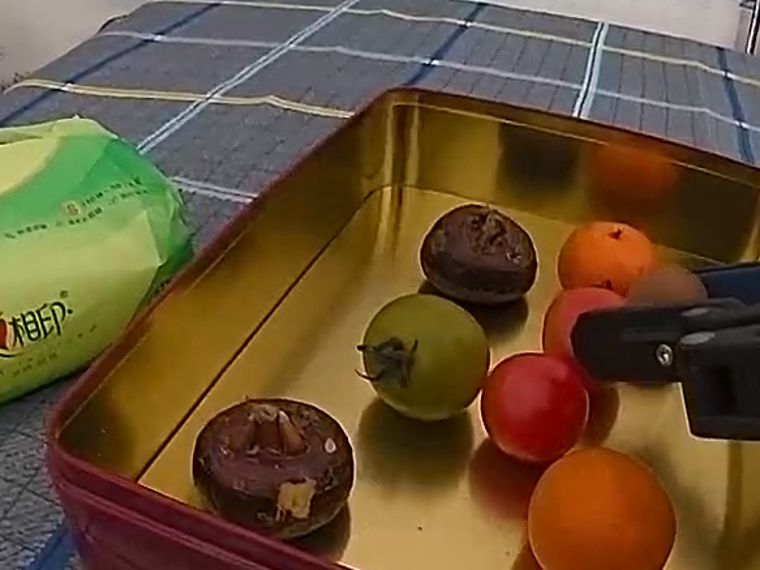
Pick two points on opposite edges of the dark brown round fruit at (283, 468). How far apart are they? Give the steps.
Real size ≈ 4.1 cm
Edge pixels: (193, 468), (353, 468)
Apparent size = 353 - 193 = 160 px
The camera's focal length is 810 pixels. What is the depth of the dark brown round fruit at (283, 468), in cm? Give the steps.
Depth = focal length × real size / apparent size = 810 × 4.1 / 160 = 20.8 cm
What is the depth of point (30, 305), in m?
0.225
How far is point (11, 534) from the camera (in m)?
0.206
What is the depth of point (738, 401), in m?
0.130
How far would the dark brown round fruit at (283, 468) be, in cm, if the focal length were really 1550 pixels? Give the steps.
Depth = focal length × real size / apparent size = 1550 × 4.1 / 160 = 39.7 cm
